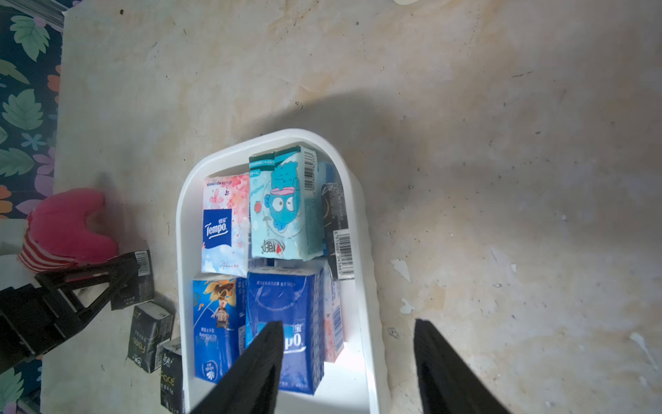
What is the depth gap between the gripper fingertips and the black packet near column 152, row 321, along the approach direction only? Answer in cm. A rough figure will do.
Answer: 12 cm in the pointing direction.
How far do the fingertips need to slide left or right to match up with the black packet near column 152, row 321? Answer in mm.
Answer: 218 mm left or so.
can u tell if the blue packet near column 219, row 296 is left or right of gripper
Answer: Easy: left.
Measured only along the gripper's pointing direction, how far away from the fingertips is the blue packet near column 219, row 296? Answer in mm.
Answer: The blue packet near column 219, row 296: 65 mm.
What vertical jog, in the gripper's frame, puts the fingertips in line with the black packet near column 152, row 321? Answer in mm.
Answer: Move 148 mm down.
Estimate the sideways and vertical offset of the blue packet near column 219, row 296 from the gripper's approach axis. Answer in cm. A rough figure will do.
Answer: It's 9 cm left and 5 cm down in the gripper's frame.
